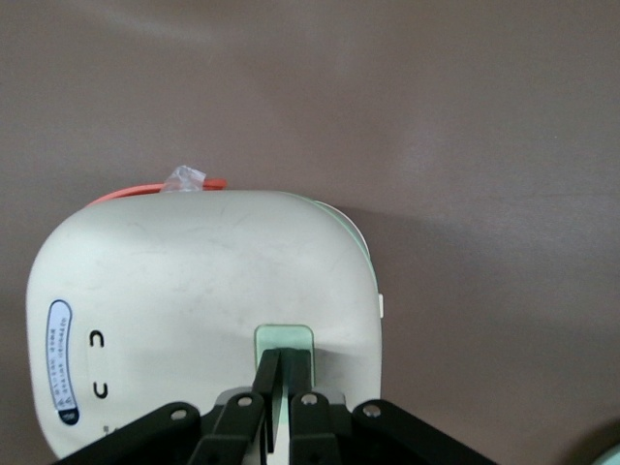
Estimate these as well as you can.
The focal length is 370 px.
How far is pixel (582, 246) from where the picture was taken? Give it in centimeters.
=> The camera is 31.2 cm from pixel (582, 246).
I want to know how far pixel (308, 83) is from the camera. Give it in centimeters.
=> Somewhere near 33.9 cm.
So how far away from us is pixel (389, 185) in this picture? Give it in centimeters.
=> I'd estimate 33.3 cm.
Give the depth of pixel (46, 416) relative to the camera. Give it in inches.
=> Roughly 7.4 in.
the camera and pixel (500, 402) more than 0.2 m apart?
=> yes
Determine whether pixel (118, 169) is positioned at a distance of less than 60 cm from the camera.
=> yes
